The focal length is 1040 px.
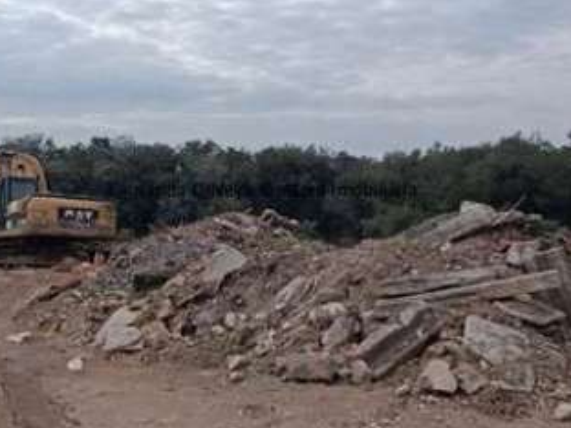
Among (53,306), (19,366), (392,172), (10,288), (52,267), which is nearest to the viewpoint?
(19,366)

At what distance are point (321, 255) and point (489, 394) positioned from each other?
4.22m

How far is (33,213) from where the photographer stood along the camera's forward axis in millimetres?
22085

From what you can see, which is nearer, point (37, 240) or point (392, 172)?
point (37, 240)

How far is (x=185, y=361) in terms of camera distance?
9.65 metres

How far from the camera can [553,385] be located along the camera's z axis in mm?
7914

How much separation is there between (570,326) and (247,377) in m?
2.82

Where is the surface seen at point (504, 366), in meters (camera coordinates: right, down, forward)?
(1.70, 1.19, 8.06)

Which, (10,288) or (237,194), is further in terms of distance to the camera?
(237,194)

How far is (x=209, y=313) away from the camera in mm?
10718

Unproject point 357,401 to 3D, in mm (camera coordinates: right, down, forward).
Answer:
(539, 1400, 7720)

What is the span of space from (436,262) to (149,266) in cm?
484

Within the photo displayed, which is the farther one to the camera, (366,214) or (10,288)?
(366,214)

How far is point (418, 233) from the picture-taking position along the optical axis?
38.9 feet

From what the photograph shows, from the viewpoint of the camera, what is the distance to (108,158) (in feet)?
133

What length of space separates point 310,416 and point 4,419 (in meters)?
2.19

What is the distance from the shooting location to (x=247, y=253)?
12567mm

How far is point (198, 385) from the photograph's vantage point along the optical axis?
8.77 m

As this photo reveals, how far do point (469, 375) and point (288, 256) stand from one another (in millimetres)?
4024

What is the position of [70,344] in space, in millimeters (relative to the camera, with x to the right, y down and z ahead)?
(-2325, 1416, 11152)

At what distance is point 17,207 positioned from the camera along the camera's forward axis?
74.3 ft

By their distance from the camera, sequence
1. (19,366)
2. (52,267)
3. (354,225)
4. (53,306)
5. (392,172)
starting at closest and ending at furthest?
1. (19,366)
2. (53,306)
3. (52,267)
4. (354,225)
5. (392,172)

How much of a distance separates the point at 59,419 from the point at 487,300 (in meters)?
3.84
